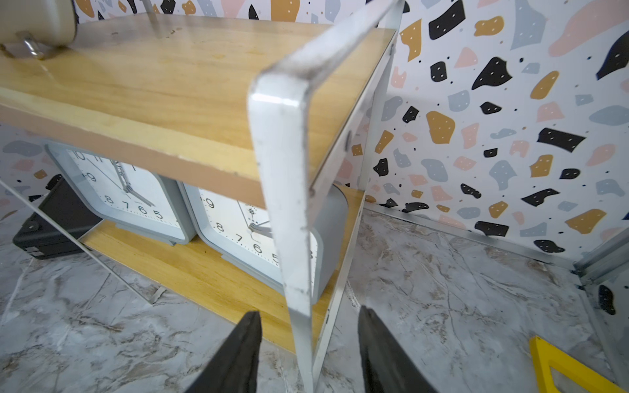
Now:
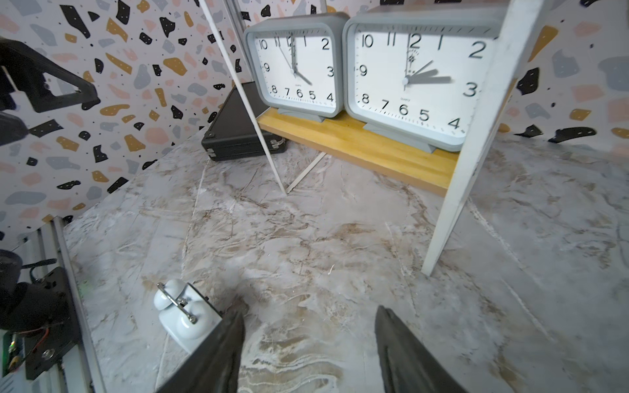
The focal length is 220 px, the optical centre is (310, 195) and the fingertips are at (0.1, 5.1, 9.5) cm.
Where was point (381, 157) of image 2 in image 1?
[235, 308]
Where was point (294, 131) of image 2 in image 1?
[134, 262]
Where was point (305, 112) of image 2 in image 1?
[151, 233]
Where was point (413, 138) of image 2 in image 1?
[270, 280]
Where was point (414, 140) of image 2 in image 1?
[271, 283]
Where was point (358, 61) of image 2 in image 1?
[202, 194]
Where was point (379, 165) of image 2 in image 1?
[231, 323]
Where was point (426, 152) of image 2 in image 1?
[283, 296]
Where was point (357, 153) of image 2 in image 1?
[209, 302]
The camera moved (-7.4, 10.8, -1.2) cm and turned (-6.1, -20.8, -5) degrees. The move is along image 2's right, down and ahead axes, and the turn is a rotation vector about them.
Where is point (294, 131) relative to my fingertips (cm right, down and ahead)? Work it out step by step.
In image 1: (134, 262)
Lens distortion: small, but non-square pixels can throw off triangulation
Depth ~ 30.4 cm
Right of the camera ~ -2.2 cm
Down from the camera ~ -8.2 cm
From the fingertips = (right, down, depth) - fingertips = (-2.2, -8.2, 30.4) - (0.1, 5.1, 9.5) = (-2.3, -13.3, 20.9) cm
Between the fingers? no
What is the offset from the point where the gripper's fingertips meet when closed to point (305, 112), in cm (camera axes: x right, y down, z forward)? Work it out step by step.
In image 1: (151, 233)
Lens distortion: small, but non-square pixels can throw off triangulation
Depth ~ 31.1 cm
Right of the camera ~ -0.7 cm
Down from the camera ~ -10.9 cm
From the fingertips = (right, down, depth) - fingertips = (-0.7, -10.9, 31.1) - (0.1, 5.1, 9.5) = (-0.8, -16.0, 21.6) cm
Between the fingers? no
